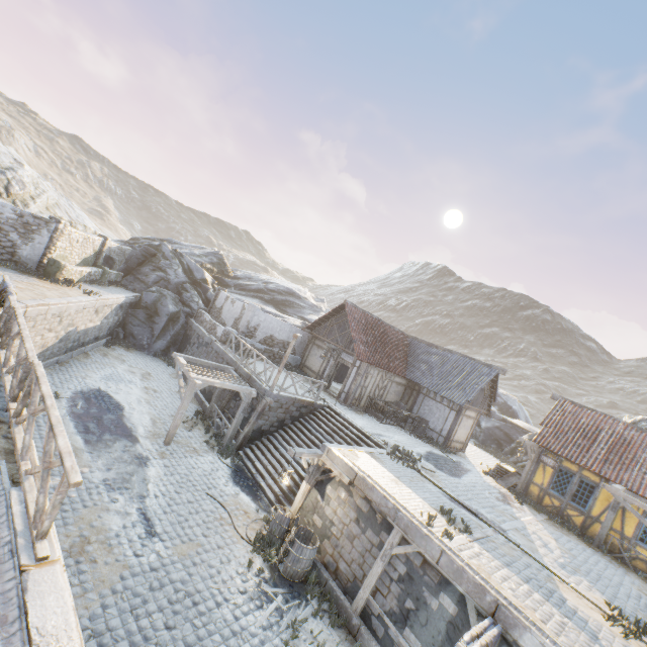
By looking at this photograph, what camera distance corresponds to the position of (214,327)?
22688 mm

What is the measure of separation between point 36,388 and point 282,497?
387 inches

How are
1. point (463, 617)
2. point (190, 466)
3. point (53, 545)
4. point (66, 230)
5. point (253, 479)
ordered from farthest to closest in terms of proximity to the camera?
point (66, 230) > point (253, 479) > point (190, 466) > point (463, 617) > point (53, 545)

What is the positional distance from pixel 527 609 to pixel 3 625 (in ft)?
31.2

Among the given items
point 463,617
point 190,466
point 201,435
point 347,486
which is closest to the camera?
point 463,617

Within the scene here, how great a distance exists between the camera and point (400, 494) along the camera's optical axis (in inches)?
414

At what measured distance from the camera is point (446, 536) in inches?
359

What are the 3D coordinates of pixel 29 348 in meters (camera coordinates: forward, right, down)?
(6.36, -5.78, 0.49)

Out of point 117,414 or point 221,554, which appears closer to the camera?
point 221,554

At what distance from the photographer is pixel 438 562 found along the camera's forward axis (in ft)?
26.8

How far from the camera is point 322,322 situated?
75.9 feet

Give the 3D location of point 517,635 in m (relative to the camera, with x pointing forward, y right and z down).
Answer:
(6.74, 4.03, 6.50)

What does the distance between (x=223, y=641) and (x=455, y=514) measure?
7.72 meters

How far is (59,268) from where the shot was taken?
17.4 meters

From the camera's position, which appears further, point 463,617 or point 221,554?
point 221,554

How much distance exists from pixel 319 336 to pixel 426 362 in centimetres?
787

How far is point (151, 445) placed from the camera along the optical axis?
1295 cm

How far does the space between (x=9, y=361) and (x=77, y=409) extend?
276 inches

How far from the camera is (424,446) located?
1850 centimetres

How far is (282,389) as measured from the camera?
15.8 meters

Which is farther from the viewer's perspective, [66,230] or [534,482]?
[66,230]

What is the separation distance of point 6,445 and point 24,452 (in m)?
0.74

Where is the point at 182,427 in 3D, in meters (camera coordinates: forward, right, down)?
(15.46, -6.74, 4.95)
